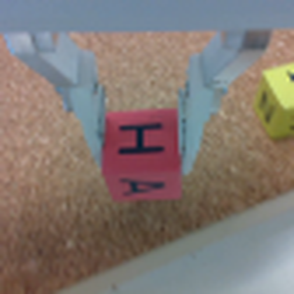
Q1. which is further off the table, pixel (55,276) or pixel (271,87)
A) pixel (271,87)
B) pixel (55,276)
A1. A

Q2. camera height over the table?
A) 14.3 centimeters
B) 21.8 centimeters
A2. B

